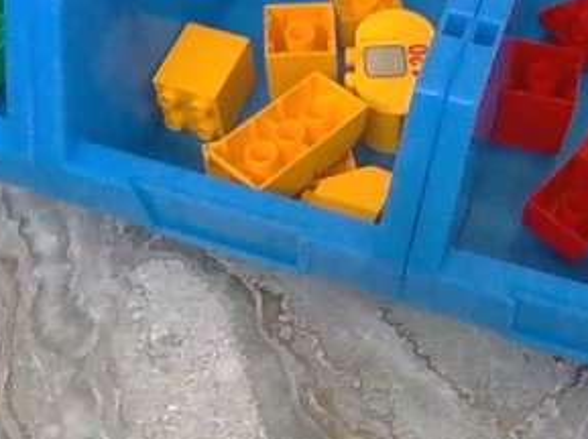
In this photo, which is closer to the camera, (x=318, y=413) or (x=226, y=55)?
(x=318, y=413)

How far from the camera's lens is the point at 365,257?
29.1 centimetres

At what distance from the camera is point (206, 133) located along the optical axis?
0.379 m

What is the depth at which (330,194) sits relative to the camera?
1.081 feet

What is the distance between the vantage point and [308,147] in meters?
0.334

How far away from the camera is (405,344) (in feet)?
1.088

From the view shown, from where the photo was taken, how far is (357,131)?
0.342 metres

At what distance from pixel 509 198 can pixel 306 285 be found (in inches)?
4.01

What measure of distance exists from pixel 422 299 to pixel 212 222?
0.088m

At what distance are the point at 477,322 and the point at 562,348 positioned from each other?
0.114ft

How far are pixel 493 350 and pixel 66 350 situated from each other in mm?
180

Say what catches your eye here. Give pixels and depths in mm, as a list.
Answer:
- blue bin (243,210): 306 mm

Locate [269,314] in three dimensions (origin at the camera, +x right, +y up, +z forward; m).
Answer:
(-0.010, -0.041, 0.344)

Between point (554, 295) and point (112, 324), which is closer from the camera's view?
point (554, 295)

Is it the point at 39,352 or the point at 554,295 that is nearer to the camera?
the point at 554,295

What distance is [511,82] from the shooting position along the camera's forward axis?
34.9 cm

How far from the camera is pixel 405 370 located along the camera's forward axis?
1.068 feet

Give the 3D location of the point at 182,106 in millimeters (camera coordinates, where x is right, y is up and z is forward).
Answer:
(-51, 52, 375)
